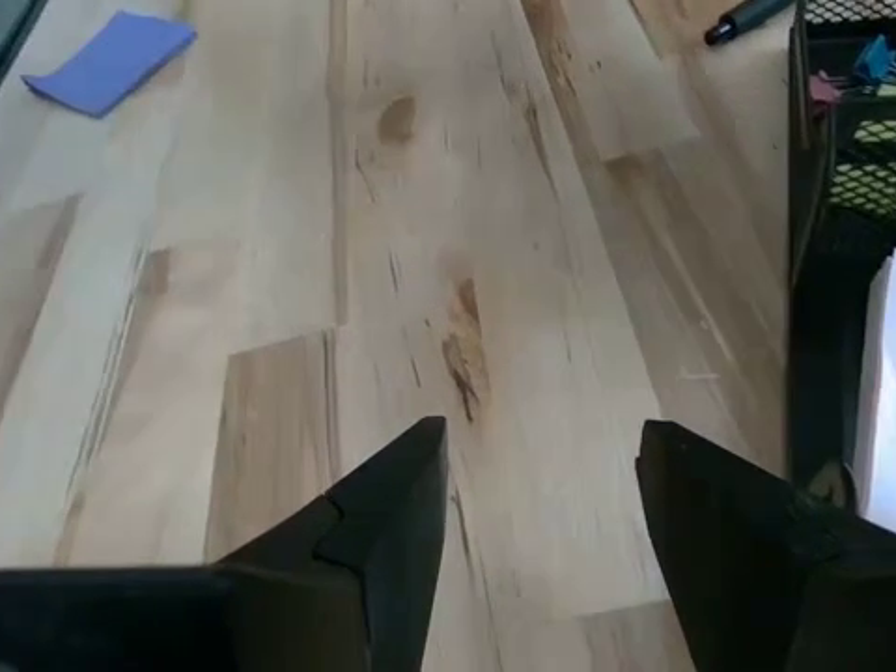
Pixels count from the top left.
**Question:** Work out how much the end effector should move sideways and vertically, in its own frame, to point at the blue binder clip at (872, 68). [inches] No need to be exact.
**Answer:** 5 in to the right / 3 in up.

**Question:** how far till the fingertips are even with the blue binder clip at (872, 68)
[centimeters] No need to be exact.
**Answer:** 12 cm.

